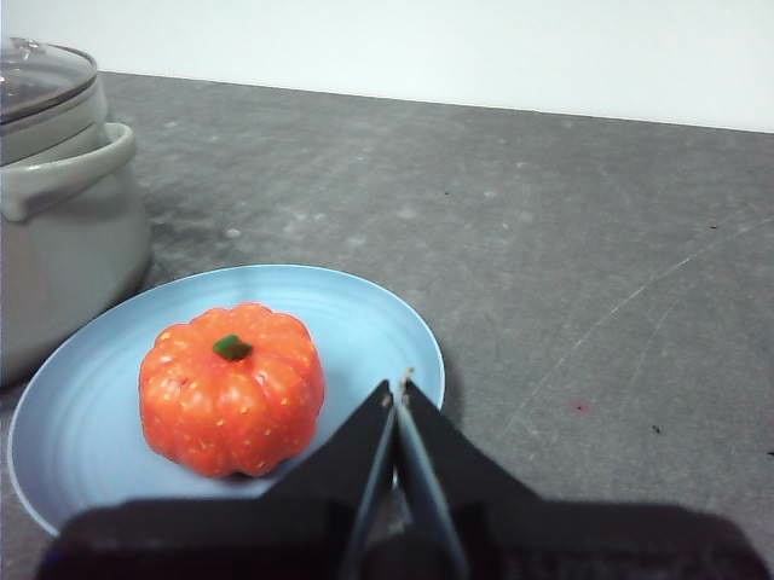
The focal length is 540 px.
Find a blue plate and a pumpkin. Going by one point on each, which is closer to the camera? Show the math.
Blue plate: at (79, 453), depth ≈ 25.4 cm
Pumpkin: at (232, 386), depth ≈ 22.1 cm
Compare the depths: 22.1 < 25.4
Answer: pumpkin
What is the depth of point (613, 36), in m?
0.646
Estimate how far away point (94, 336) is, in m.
0.299
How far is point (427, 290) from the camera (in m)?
0.374
